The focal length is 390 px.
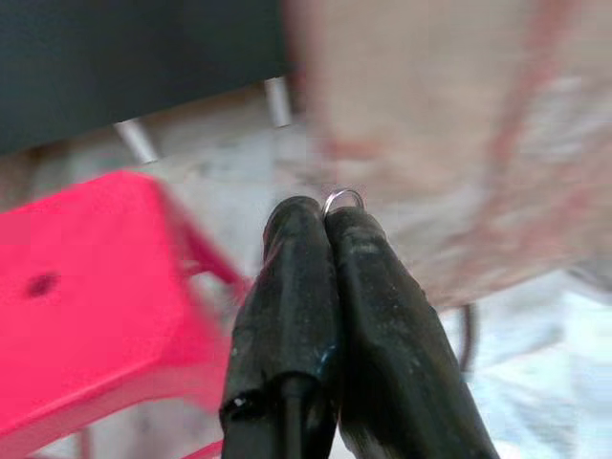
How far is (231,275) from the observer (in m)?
0.759

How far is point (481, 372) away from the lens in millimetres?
748

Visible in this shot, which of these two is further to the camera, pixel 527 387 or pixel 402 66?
pixel 527 387

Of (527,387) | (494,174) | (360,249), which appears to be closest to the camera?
(360,249)

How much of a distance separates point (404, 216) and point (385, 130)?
0.330ft

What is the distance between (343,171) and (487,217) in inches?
7.43

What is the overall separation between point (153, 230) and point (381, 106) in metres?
0.297

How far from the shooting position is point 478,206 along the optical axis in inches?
13.99

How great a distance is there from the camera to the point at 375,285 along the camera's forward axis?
0.061m

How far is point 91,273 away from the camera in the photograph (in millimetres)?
402

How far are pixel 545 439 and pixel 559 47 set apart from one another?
2.288ft

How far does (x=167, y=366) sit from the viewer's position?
0.345 metres

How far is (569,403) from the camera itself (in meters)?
0.702

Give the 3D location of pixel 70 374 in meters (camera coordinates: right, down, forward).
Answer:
(-0.202, 0.132, 0.336)

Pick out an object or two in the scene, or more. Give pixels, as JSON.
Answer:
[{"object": "thin silver key ring", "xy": [342, 197]}]

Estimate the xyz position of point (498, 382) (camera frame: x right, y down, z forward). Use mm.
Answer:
(375, 307, 733)

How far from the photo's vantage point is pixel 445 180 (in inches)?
12.28

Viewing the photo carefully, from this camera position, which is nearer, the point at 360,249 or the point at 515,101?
the point at 360,249
